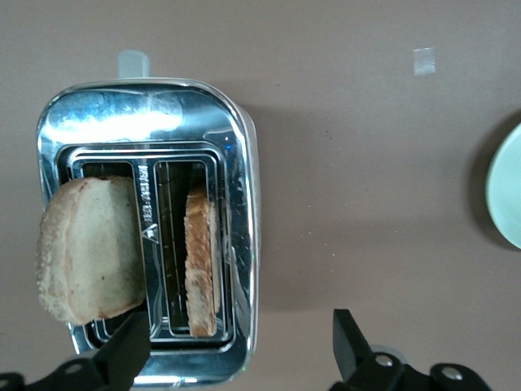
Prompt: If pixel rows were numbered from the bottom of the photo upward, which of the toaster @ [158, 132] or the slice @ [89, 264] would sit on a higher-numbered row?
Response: The toaster

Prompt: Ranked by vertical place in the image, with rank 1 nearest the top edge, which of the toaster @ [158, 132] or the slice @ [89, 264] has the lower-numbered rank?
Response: The toaster

